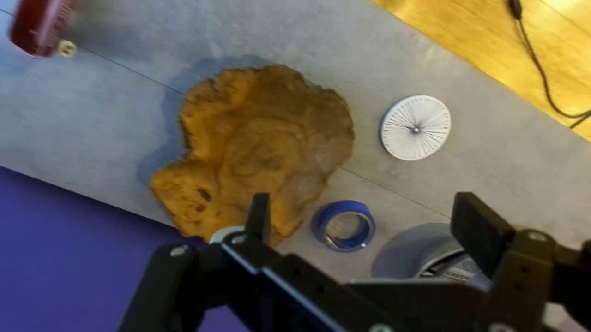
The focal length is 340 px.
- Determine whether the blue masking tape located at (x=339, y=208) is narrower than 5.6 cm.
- no
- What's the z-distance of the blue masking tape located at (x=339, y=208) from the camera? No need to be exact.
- 56 cm
